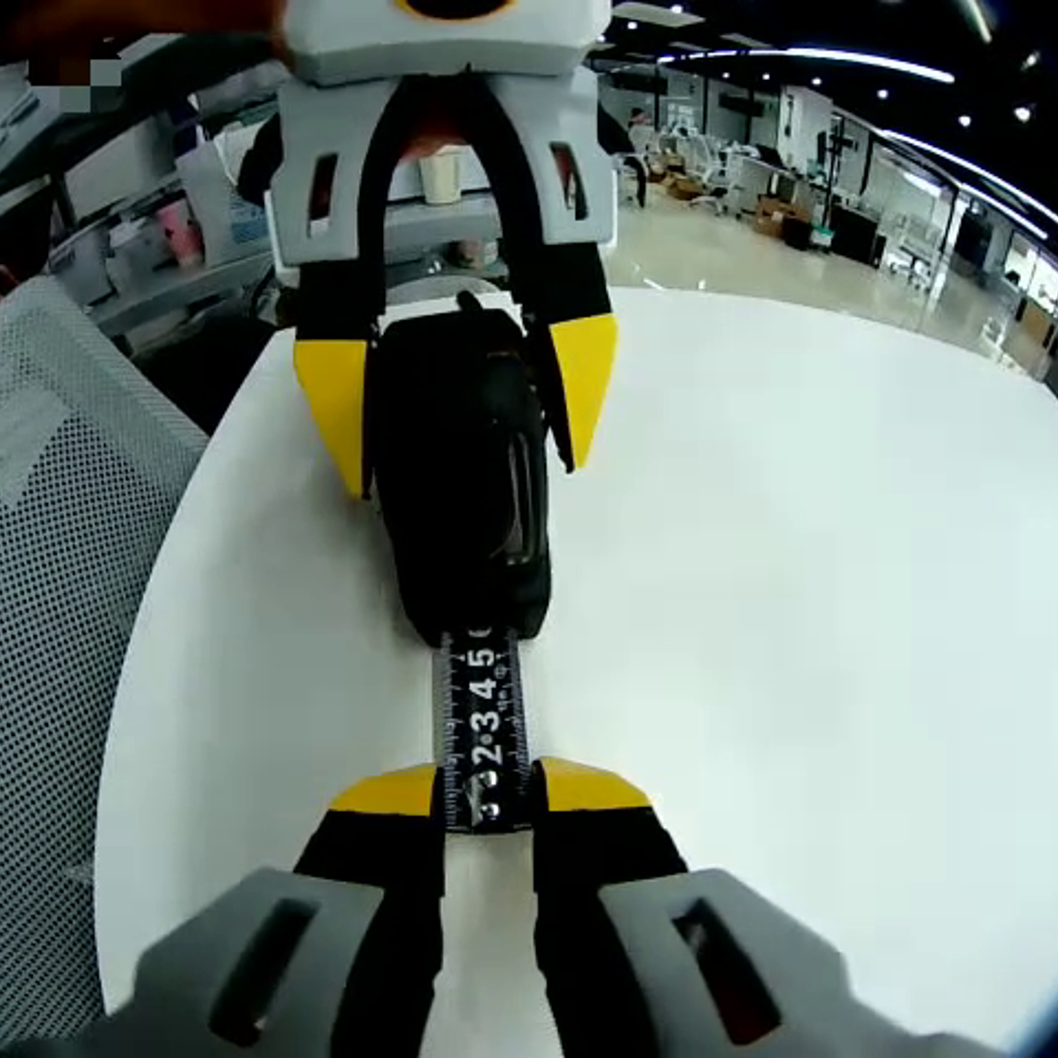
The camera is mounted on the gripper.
Query: How wide is the tape measure from the gripper's point of view in centimetres?
Result: 2.3
Query: How far away from the viewer does the tape measure sit in centimetres?
Result: 13.5
